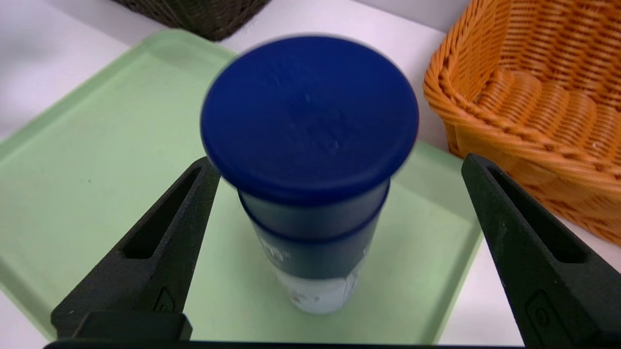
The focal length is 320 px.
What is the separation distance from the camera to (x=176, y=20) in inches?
13.52

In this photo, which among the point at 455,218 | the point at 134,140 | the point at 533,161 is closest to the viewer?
the point at 533,161

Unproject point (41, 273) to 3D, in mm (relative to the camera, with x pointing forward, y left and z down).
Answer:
(231, 201, 72)

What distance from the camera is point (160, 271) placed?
0.07 m

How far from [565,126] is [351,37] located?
0.23 m

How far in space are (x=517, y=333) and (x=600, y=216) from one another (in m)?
0.10

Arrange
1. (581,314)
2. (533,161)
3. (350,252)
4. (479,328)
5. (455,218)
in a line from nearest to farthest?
1. (581,314)
2. (350,252)
3. (533,161)
4. (479,328)
5. (455,218)

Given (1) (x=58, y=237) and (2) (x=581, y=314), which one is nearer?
(2) (x=581, y=314)

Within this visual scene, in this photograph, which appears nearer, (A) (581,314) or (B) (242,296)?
(A) (581,314)

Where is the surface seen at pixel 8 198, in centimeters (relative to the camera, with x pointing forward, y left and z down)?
(26.4, 25.8, 1.9)

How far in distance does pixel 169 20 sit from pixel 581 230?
1.460 ft

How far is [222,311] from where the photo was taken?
214 millimetres

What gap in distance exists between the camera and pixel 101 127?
30.1 cm

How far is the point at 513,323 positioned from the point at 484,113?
13.9cm

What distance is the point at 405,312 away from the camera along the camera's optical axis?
0.21m

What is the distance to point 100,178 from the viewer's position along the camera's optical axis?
0.27 metres

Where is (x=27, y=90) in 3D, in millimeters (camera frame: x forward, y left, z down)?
(333, 305, -92)

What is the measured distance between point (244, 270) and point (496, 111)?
0.851ft

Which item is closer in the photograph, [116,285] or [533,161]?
[116,285]

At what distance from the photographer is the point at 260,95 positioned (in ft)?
0.25

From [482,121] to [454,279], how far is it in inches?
4.32

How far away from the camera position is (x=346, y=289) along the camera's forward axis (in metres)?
0.16

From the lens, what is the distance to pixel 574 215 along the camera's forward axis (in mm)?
232
